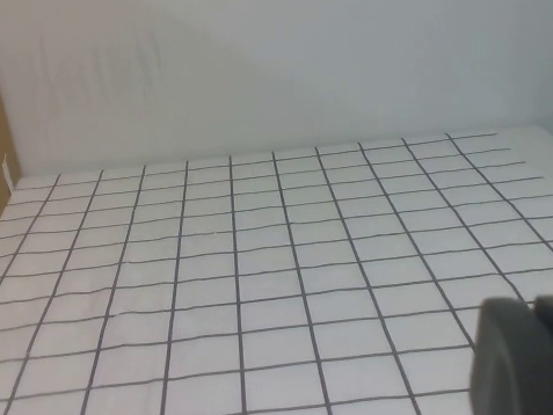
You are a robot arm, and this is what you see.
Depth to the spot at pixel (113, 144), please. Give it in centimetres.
76.5 centimetres.
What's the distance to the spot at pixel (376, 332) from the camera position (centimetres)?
45.5 centimetres from the camera.
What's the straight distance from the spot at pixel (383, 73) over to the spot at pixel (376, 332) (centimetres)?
The distance is about 36.8 centimetres.
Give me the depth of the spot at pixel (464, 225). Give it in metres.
Estimated at 0.576 metres.
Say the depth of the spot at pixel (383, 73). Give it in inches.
Around 29.3 inches.
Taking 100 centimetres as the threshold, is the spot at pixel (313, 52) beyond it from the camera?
no
